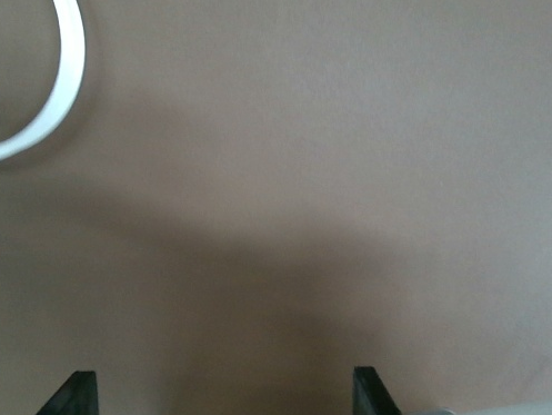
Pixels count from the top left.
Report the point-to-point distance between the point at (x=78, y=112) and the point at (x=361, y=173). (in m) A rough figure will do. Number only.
0.21

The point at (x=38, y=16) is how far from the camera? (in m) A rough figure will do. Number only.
0.27

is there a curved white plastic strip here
yes

